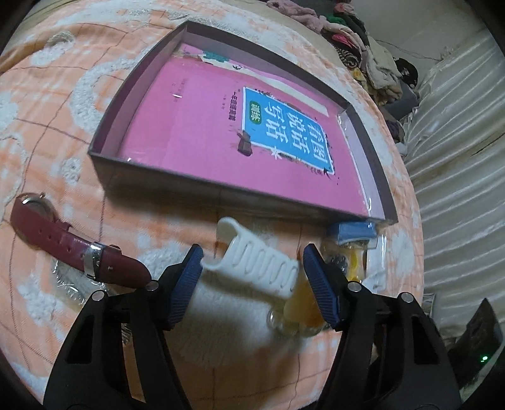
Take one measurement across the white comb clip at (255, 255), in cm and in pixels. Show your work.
Real size ≈ 2.4 cm
Edges: (243, 283), (262, 240)
Size in the image = sqrt((262 - 243)^2 + (283 - 240)^2) = 47 px
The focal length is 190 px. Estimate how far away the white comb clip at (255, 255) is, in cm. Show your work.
Depth = focal length * real size / size in the image = 190 * 2.4 / 47 = 9.7 cm
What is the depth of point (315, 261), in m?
0.095
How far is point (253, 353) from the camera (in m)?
0.108
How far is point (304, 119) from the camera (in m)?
0.228
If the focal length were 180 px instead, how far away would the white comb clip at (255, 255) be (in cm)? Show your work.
Depth = focal length * real size / size in the image = 180 * 2.4 / 47 = 9.2 cm
